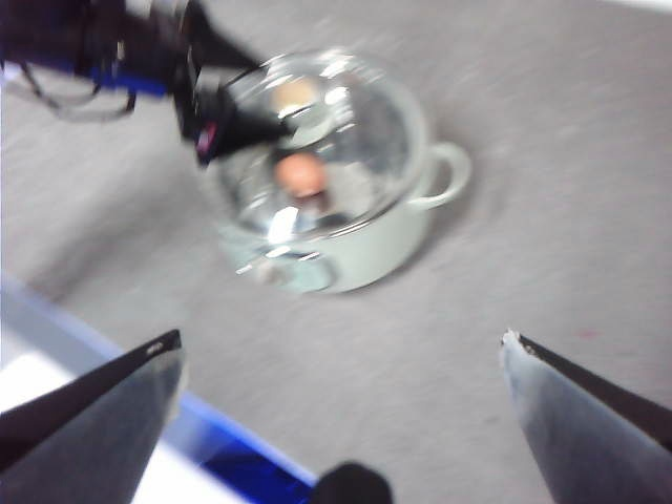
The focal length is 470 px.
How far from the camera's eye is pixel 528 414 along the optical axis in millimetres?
117

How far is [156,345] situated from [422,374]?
0.398 metres

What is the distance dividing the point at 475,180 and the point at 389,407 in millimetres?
292

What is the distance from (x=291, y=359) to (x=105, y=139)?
0.445 meters

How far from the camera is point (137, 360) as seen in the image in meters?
0.106

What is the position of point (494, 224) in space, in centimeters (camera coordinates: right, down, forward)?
(17.4, -3.1, 55.1)

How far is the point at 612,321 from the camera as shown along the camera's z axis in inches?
18.93

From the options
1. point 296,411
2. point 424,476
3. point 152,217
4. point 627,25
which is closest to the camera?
point 424,476

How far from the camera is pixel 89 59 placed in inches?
13.70

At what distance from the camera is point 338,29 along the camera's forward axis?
0.749m

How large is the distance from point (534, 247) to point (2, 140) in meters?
0.773

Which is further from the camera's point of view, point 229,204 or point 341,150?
point 341,150

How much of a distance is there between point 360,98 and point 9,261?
1.609 ft

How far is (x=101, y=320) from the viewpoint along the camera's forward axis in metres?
0.552

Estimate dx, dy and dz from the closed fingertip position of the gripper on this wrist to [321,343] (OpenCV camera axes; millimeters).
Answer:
(-24, 74, 374)

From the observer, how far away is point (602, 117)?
1.969ft

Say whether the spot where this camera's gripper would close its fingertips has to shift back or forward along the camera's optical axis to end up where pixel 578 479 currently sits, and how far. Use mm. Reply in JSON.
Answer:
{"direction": "back", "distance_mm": 35}

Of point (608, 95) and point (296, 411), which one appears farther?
point (608, 95)

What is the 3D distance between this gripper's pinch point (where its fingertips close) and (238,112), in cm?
32.6

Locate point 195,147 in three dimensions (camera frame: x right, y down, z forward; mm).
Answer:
(-131, -91, 420)

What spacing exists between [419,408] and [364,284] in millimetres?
135

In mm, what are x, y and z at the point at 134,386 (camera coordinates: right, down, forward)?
(-45, 29, 102)

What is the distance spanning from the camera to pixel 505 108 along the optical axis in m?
0.627

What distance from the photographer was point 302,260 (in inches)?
16.95

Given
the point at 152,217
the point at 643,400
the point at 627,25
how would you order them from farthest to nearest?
the point at 627,25
the point at 152,217
the point at 643,400

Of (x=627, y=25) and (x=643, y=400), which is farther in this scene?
(x=627, y=25)

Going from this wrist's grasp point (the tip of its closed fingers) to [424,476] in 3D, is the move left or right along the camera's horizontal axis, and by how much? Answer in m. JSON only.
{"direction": "right", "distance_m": 0.074}
